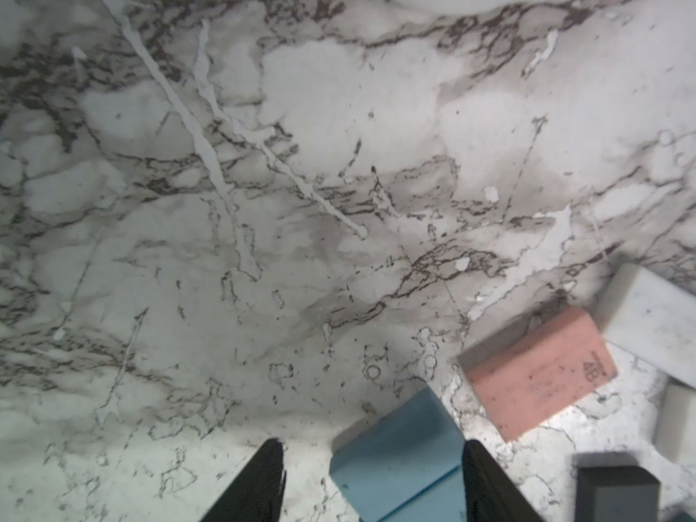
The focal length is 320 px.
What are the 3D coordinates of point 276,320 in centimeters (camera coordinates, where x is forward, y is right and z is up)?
(10.8, -2.4, -1.9)

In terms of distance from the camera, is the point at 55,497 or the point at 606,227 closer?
the point at 606,227

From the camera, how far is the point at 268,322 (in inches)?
4.26

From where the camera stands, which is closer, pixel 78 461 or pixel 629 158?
pixel 629 158

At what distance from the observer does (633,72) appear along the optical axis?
0.094 m

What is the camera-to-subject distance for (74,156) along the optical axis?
105mm

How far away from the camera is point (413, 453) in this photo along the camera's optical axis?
10.3 centimetres

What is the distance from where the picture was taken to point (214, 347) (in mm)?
110

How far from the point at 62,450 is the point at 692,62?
0.239m

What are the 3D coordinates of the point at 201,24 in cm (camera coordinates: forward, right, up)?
(9.9, -4.3, 6.5)

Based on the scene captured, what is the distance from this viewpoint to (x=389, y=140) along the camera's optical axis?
3.93 inches

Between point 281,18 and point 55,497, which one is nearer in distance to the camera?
point 281,18

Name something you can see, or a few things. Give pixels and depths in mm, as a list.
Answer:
- blue eraser (395, 458): 103 mm
- white eraser (671, 325): 94 mm
- pink eraser (538, 370): 98 mm

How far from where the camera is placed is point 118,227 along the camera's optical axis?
107 mm

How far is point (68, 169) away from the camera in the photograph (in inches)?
4.16

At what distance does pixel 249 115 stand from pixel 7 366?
0.114 m

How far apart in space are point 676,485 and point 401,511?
0.104 metres

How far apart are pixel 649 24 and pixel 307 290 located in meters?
0.128
